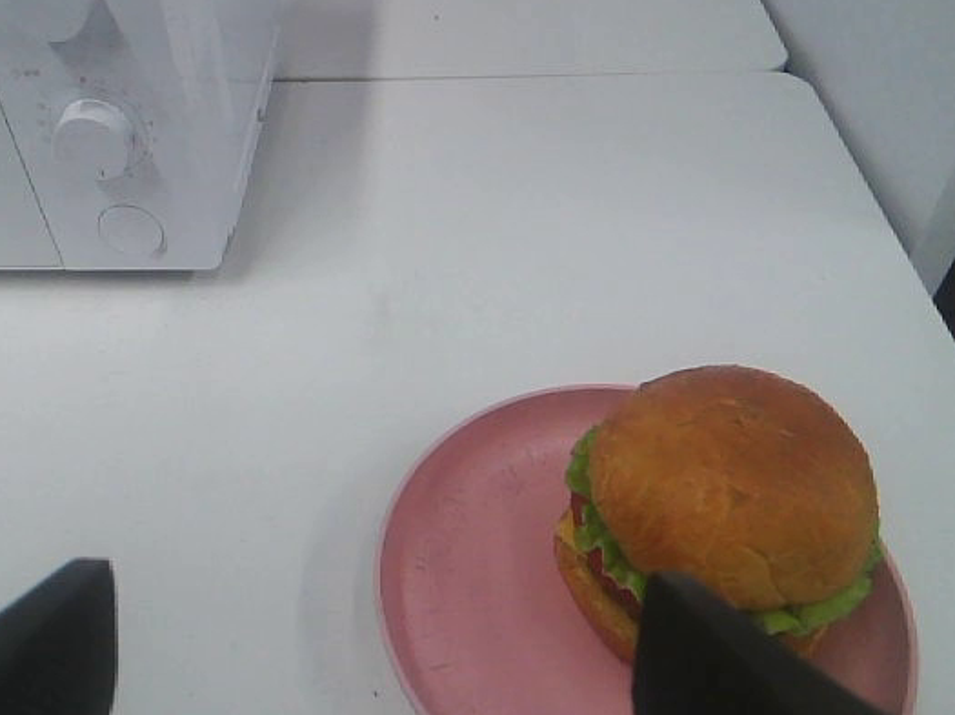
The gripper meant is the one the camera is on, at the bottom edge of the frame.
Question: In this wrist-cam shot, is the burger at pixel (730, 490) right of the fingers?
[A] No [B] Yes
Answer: B

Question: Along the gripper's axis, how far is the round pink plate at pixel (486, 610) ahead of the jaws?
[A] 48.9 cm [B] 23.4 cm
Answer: B

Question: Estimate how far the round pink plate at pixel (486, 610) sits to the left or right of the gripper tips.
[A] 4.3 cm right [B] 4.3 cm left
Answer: A

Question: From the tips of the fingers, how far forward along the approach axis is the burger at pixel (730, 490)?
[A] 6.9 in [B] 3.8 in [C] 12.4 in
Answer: A

